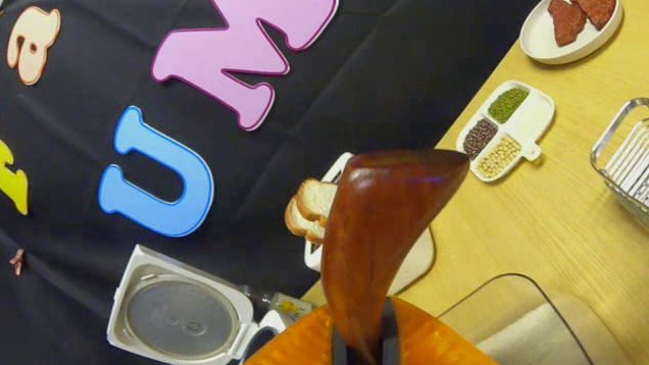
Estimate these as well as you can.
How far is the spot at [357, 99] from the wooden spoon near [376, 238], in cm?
~61.2 cm
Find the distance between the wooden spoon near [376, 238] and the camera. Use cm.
~8.3 cm
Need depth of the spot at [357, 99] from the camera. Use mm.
~654 mm
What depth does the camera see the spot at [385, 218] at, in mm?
~80 mm
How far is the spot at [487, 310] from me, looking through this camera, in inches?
~12.5 in
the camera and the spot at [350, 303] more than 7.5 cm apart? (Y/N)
Y
